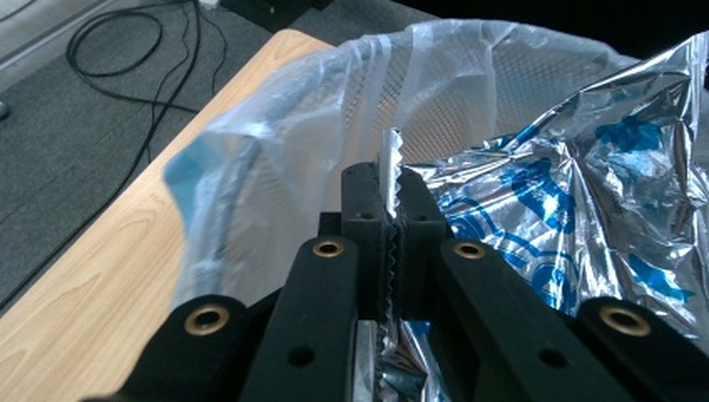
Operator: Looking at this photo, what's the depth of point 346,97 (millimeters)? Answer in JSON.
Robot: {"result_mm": 164}
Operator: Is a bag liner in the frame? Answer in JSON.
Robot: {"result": true}
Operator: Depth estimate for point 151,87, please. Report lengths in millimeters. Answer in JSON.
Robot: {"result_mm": 1267}
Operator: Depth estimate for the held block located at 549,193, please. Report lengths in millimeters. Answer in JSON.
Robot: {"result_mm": null}
